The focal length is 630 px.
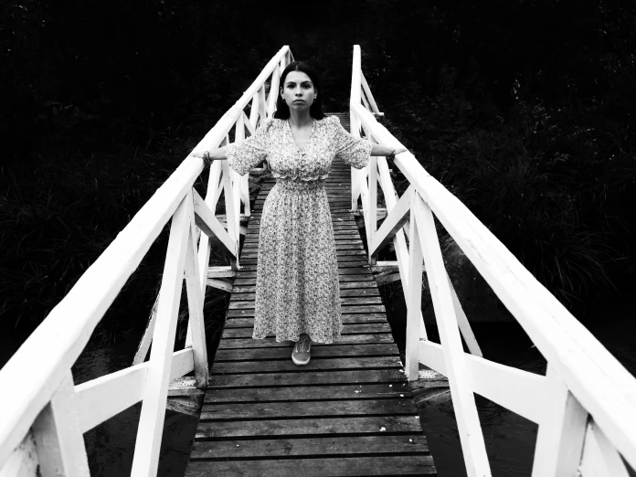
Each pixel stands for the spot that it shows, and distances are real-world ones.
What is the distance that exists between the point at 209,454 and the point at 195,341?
515mm

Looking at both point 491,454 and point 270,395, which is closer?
point 270,395

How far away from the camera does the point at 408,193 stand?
8.97ft

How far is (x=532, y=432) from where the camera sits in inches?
176

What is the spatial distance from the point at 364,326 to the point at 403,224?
22.4 inches

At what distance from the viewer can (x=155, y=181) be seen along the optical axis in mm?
6916

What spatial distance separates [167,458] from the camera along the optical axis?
442 cm

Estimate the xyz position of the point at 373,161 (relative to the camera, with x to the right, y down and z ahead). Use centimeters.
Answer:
(36, -50, 403)

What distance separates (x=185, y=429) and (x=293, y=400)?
239 centimetres

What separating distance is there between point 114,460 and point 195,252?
8.39ft

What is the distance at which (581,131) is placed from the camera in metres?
7.26

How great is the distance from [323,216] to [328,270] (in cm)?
24

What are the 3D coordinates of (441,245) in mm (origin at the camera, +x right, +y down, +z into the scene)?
(1166, 64, 5895)

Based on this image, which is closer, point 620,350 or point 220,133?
point 220,133

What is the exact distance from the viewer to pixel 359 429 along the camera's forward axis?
2.39 meters

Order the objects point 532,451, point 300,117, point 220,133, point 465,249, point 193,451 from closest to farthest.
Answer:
point 465,249 < point 193,451 < point 300,117 < point 220,133 < point 532,451

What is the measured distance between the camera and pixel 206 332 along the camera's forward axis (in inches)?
212

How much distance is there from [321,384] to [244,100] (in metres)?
2.48

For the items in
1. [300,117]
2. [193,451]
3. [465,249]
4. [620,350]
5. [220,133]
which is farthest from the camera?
[620,350]

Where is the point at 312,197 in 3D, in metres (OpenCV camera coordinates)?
(-0.02, -0.18, 2.77)

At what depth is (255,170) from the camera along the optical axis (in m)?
5.80

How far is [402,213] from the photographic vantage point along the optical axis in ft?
10.0

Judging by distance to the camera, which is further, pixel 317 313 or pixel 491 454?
pixel 491 454
